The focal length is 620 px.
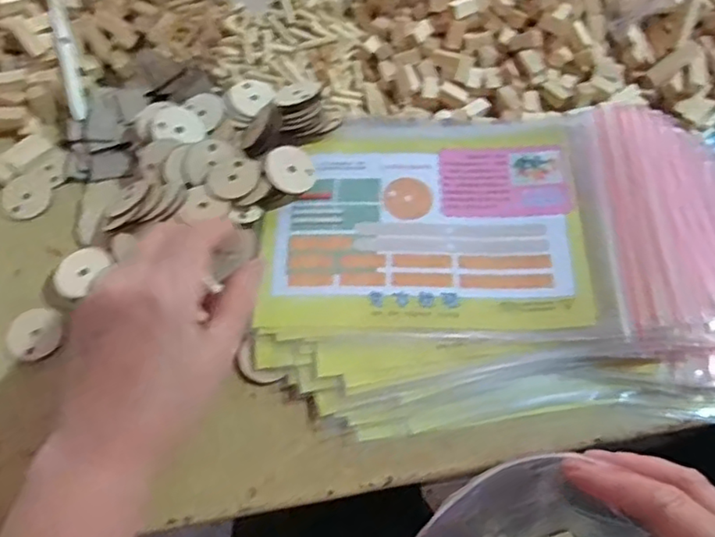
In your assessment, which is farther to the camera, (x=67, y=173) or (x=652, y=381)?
(x=67, y=173)

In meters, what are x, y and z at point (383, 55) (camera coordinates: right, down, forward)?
(0.020, -0.163, 0.477)

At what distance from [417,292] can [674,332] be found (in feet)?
0.492

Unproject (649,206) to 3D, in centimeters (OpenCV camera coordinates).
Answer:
(18.3, -3.9, 39.0)

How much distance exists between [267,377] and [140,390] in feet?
0.344

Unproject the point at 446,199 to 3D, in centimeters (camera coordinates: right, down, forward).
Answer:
(6.0, -4.7, 42.0)

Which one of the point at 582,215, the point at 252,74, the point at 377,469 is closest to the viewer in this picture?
the point at 377,469

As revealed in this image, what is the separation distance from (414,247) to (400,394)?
0.314ft

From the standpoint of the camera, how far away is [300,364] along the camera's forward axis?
0.372 m

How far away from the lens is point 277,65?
0.473 metres

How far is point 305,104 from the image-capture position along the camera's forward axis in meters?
0.442

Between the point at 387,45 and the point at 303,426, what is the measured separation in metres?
0.291

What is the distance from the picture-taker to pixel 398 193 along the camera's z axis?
421mm

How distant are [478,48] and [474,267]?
0.604ft

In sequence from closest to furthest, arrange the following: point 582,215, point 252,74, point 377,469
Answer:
point 377,469 → point 582,215 → point 252,74

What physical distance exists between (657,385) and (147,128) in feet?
1.194

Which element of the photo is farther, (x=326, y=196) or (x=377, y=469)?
(x=326, y=196)

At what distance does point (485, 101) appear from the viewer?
0.470m

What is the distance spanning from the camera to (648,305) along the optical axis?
0.364m

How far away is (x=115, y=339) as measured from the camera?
0.921 ft

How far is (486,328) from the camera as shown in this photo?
37.7cm

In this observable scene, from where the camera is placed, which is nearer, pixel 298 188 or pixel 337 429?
pixel 337 429

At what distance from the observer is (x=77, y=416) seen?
0.909ft
